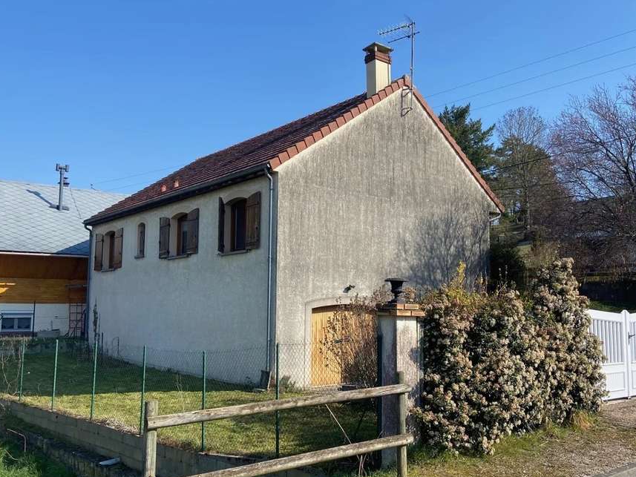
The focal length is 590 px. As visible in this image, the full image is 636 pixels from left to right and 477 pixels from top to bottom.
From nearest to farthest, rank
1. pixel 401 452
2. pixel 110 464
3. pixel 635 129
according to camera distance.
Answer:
pixel 401 452 < pixel 110 464 < pixel 635 129

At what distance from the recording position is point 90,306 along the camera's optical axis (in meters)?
21.8

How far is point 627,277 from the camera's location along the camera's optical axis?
23.1 metres

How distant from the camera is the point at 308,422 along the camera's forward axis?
9.05 meters

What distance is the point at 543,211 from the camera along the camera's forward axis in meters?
25.0

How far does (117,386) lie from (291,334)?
4.72 metres

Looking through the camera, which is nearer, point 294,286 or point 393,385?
point 393,385

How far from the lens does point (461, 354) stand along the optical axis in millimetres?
7035

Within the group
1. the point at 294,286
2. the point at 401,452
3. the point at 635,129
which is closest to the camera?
the point at 401,452

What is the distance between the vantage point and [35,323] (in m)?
23.9

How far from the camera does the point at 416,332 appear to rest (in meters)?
7.04

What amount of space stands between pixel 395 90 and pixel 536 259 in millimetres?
10219

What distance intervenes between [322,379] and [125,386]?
484 cm

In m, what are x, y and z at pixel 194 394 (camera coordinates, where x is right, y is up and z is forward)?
(-2.57, -3.26, 12.33)

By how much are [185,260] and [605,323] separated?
10.6 meters

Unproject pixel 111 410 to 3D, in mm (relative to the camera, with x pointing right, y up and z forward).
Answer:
(-3940, -3295, 11331)

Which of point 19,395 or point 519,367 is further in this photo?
point 19,395

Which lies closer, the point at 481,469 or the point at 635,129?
the point at 481,469

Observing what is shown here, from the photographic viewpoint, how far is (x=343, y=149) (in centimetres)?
1449

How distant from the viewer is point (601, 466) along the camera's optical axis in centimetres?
671

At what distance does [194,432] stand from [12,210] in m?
21.1

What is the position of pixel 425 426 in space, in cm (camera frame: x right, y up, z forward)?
(127, -222, 683)

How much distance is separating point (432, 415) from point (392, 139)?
32.4ft
